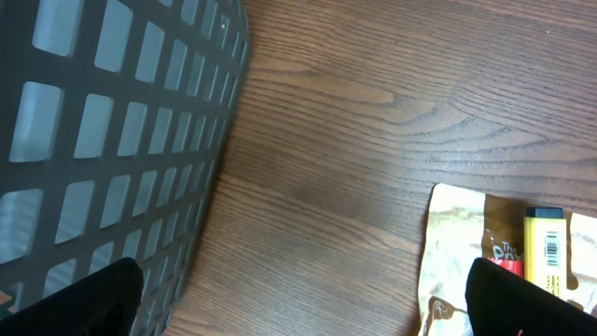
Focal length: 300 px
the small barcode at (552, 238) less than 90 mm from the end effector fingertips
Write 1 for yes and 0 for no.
0
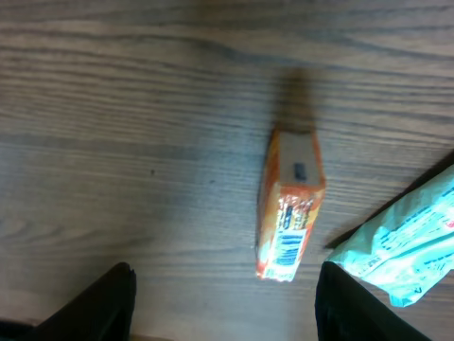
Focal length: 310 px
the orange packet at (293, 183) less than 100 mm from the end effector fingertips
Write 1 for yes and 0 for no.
1
